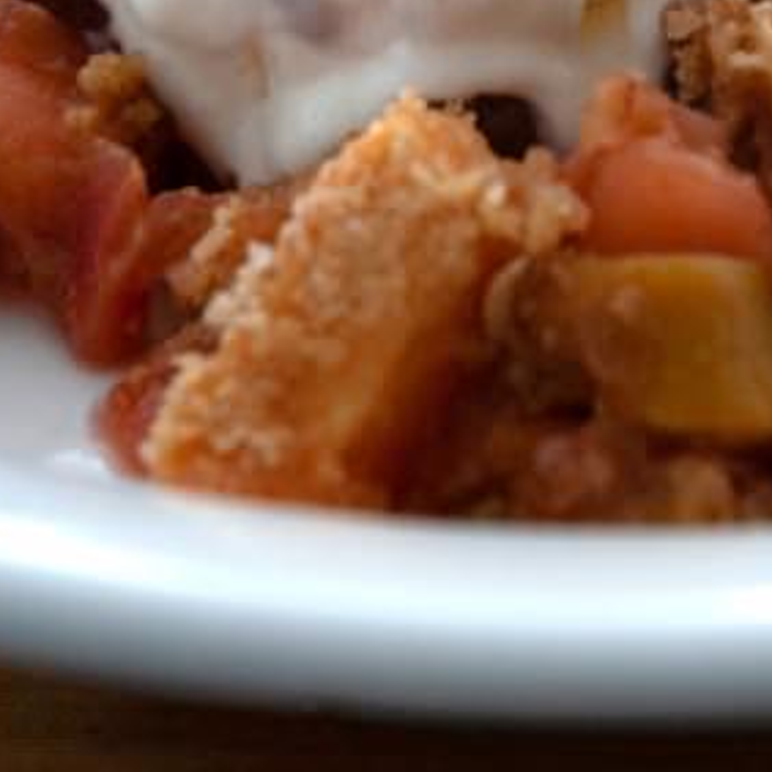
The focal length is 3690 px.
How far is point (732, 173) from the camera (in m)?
0.274
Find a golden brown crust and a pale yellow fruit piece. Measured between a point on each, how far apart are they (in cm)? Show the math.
Golden brown crust: pixel (357, 318), depth ≈ 26.0 cm
Pale yellow fruit piece: pixel (685, 343), depth ≈ 26.1 cm
Gap across the image ≈ 2.3 cm
Depth gap = 26.1 - 26.0 = 0.1 cm
Straight-line distance = √(gap across the image² + depth gap²) = √(2.3² + 0.1²) = 2.3 cm
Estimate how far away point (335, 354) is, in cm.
25.9
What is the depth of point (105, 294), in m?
0.292
